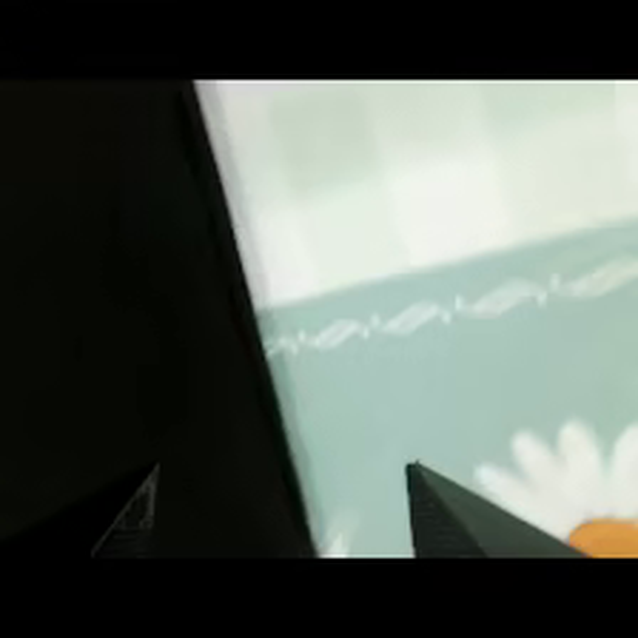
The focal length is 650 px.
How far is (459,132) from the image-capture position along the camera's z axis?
24.1 centimetres

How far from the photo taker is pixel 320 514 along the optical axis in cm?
32.6

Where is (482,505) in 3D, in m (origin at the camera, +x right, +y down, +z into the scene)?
(0.051, 0.037, 0.160)

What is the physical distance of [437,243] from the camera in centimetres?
26.0

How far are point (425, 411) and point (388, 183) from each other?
9.8 cm

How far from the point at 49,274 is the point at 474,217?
169 millimetres

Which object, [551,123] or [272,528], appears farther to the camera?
[272,528]

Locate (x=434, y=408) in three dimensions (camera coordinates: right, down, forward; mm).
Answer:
(68, 23, 281)

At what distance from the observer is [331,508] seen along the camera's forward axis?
0.32 m

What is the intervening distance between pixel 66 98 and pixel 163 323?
9.7 centimetres

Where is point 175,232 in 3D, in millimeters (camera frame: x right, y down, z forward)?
(-43, -53, 278)

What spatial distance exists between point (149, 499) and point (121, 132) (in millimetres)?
159

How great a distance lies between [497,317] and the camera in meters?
0.26

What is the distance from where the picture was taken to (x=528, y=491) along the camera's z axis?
271mm

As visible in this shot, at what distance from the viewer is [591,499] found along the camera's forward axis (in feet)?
0.85

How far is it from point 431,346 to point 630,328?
2.90 inches

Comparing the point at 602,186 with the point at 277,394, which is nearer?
the point at 602,186

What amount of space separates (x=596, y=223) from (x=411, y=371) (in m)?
0.09

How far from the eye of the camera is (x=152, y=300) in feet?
0.91

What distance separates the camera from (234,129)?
281 millimetres
